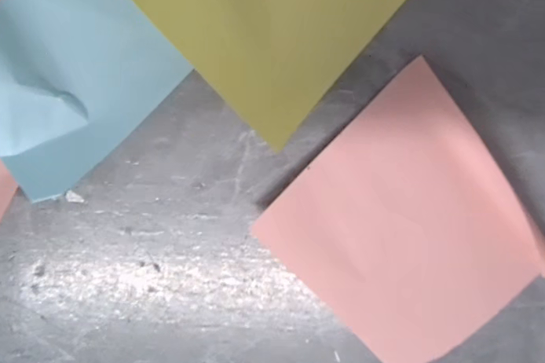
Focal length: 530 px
<question>For the pink page at (407, 223) to come late in a sideways sweep across the picture, which side should the sweep start on, left or right?</question>
<answer>left</answer>
<question>For a grab at the centre of this view, which way should the robot correct to get the pink page at (407, 223), left or right?</question>
<answer>right</answer>
<question>Hit the blue page at (46, 75) from its left side, as seen in the image: would it move toward the picture's middle?</question>
<answer>yes</answer>
